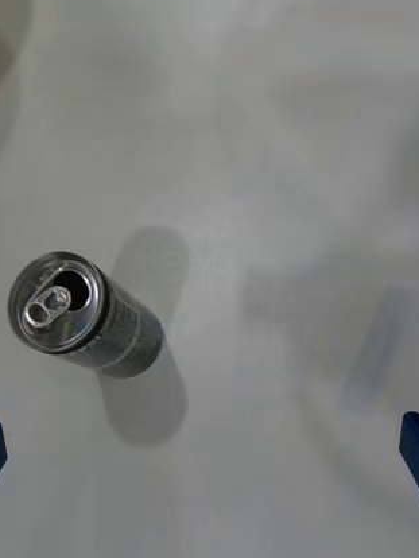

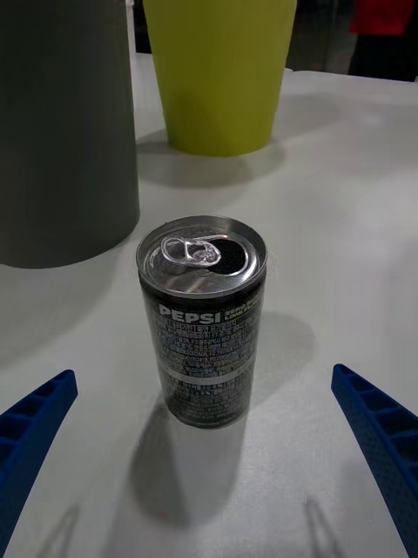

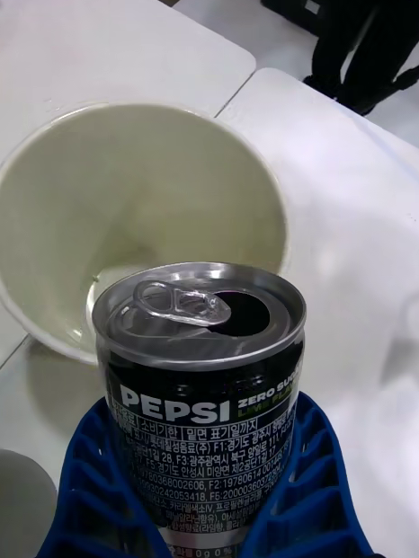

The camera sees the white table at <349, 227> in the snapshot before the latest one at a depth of 33 centimeters.
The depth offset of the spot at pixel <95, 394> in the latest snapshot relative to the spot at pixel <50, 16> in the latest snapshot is -20 centimeters.
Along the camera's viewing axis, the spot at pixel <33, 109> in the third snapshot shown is 54 centimeters out.
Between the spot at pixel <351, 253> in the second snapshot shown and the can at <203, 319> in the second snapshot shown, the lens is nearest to the can at <203, 319> in the second snapshot shown.
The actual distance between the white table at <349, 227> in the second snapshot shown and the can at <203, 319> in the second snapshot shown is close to 26 centimeters.
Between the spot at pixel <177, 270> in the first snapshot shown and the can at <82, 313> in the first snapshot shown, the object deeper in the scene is the spot at pixel <177, 270> in the first snapshot shown.
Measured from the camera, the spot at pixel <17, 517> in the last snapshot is 35 centimeters away.
